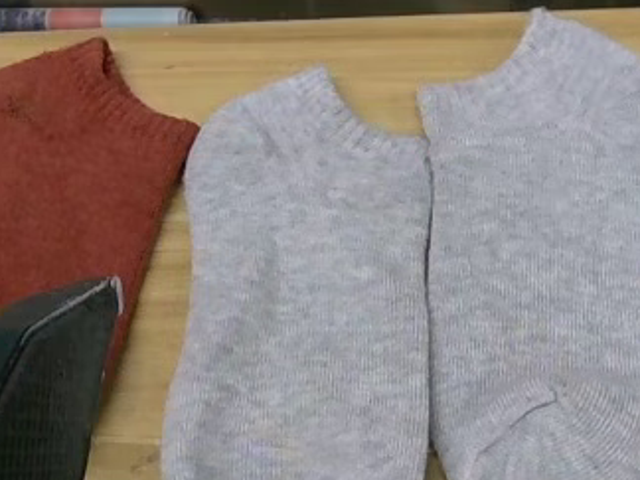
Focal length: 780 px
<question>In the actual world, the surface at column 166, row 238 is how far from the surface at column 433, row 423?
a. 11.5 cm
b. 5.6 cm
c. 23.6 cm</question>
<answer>a. 11.5 cm</answer>
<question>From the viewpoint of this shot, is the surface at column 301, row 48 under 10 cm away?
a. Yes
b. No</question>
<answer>b. No</answer>
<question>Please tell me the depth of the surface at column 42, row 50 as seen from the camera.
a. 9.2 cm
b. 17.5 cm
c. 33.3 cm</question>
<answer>c. 33.3 cm</answer>
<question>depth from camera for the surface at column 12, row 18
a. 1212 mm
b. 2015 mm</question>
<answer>a. 1212 mm</answer>
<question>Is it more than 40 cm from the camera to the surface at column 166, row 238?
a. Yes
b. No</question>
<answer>b. No</answer>
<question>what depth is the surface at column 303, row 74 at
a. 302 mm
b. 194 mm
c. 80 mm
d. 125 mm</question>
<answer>a. 302 mm</answer>
